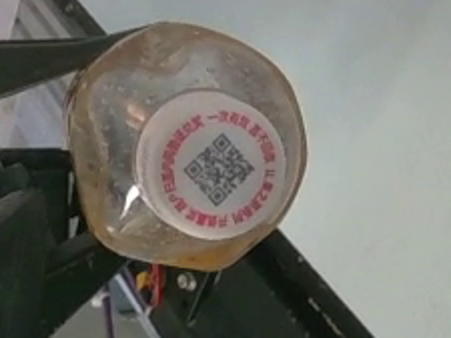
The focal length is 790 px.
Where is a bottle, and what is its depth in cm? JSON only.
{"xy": [185, 123], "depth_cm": 19.2}
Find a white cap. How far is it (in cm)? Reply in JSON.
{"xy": [211, 153], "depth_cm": 19.3}
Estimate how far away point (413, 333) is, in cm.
42.0
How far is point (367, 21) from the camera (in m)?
0.447
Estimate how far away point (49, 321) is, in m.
0.269
